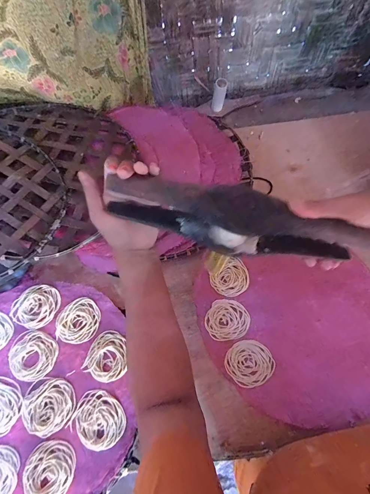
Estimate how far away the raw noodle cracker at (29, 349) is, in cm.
43.5
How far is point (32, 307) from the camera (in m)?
0.461
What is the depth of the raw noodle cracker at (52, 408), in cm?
41.0
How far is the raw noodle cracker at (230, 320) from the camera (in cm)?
46.4
